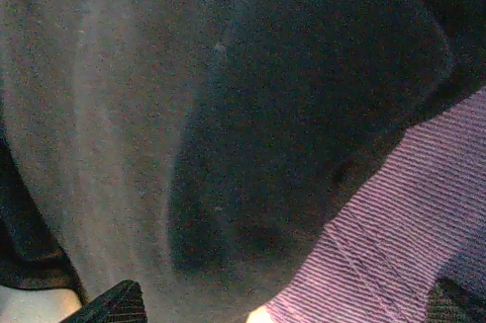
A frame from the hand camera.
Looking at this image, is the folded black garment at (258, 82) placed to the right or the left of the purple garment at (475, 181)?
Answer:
left
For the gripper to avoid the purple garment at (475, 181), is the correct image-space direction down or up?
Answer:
down
